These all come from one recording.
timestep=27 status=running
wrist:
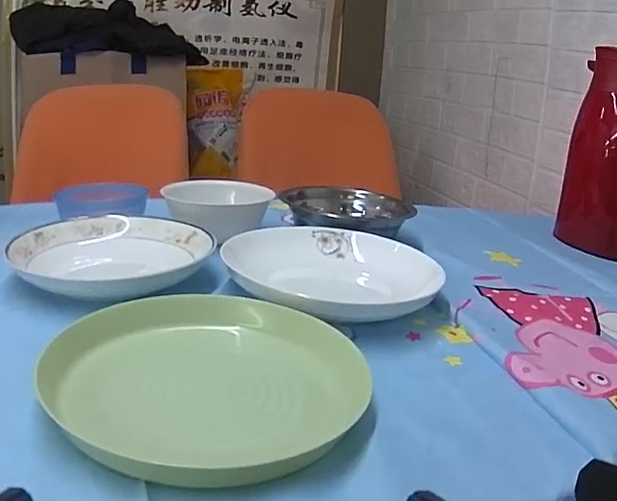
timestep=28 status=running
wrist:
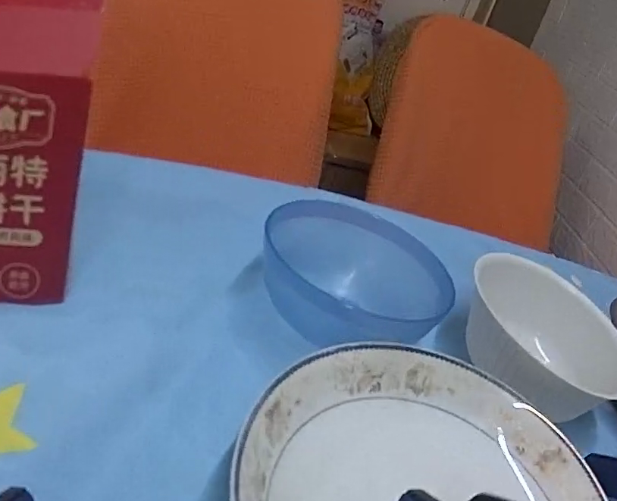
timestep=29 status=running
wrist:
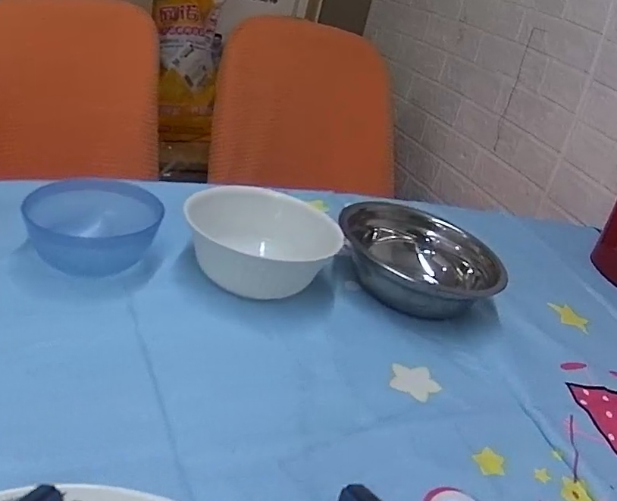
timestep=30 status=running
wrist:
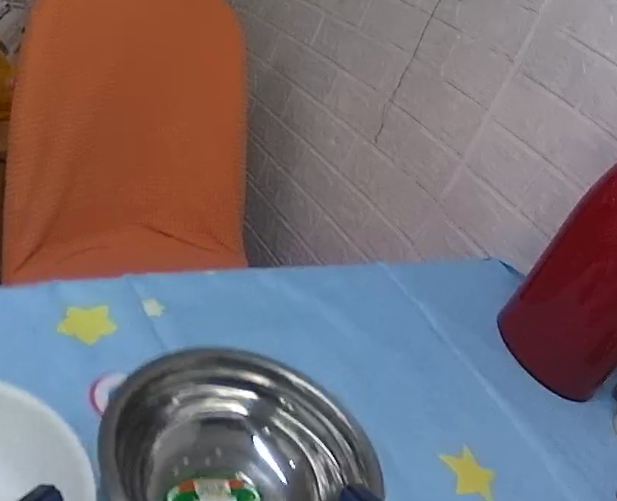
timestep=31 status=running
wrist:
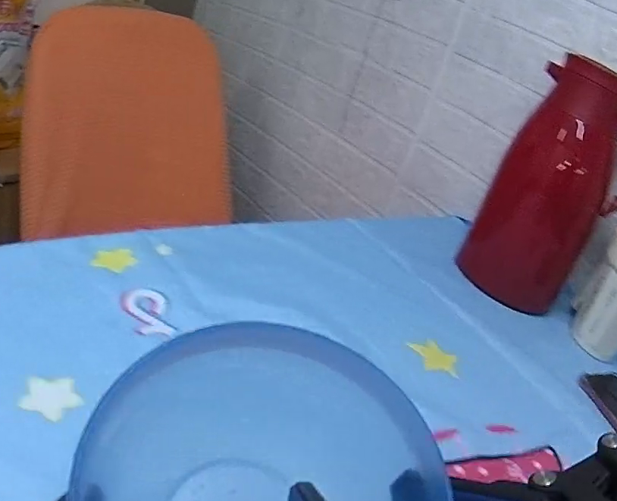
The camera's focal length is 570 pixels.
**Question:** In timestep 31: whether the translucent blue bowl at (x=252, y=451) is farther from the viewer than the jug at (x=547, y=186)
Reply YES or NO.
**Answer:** NO

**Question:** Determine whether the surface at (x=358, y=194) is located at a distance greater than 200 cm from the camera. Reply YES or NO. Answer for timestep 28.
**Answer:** NO

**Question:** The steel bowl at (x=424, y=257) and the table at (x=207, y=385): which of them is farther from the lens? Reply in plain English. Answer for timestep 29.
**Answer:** I'd go with the steel bowl.

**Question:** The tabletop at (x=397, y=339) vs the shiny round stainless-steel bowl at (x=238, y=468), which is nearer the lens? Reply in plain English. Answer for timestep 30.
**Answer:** The shiny round stainless-steel bowl is nearer the lens.

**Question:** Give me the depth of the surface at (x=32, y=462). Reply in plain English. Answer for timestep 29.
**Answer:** 22.6 cm.

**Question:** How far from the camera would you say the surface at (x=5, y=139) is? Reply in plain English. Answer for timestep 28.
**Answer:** It's about 18.9 cm away.

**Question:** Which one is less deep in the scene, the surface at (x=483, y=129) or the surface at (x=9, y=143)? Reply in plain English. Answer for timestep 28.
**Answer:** The surface at (x=9, y=143) is closest.

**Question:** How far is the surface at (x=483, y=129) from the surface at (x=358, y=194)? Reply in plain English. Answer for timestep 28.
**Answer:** About 32.2 cm apart.

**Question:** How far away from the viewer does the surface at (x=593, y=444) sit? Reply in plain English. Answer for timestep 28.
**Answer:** I'd estimate 29.6 cm.

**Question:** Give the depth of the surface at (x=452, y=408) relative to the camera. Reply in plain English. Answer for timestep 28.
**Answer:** Maybe 25.2 cm.

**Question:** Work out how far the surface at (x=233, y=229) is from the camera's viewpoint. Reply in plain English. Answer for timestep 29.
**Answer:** Estimated at 44.4 cm.

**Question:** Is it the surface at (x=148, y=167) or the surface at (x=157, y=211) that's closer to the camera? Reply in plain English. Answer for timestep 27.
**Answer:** That's the surface at (x=157, y=211).

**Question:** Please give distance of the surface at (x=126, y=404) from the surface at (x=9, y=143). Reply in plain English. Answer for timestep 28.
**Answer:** My estimate is 11.2 cm.

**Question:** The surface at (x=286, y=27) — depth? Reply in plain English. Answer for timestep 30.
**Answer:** Close to 102.8 cm.

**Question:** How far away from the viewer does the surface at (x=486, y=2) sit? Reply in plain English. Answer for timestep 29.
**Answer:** Somewhere near 105.3 cm.

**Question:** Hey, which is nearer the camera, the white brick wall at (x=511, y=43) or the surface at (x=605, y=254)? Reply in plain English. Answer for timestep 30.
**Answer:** The surface at (x=605, y=254) is nearer the lens.

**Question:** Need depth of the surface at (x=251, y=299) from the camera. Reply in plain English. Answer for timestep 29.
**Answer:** 39.8 cm from the camera.

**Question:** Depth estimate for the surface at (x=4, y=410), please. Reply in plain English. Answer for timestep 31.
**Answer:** 28.2 cm.

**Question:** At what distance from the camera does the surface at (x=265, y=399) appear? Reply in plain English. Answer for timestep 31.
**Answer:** Roughly 14.2 cm from the viewpoint.

